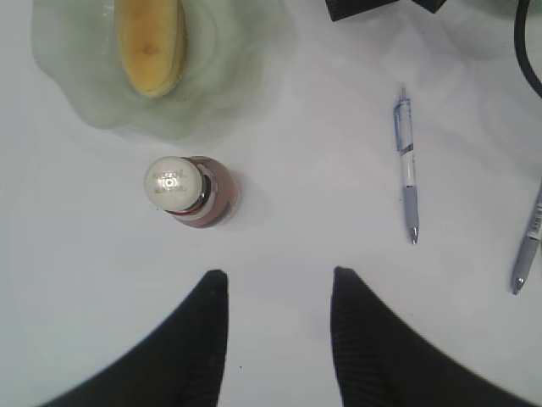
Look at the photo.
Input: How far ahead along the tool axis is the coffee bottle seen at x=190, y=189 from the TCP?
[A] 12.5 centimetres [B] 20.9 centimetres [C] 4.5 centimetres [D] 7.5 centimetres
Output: A
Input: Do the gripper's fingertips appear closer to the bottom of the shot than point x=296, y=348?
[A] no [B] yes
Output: A
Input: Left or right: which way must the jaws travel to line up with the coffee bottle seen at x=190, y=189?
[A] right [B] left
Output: B
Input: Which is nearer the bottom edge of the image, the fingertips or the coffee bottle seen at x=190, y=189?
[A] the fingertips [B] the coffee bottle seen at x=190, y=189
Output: A
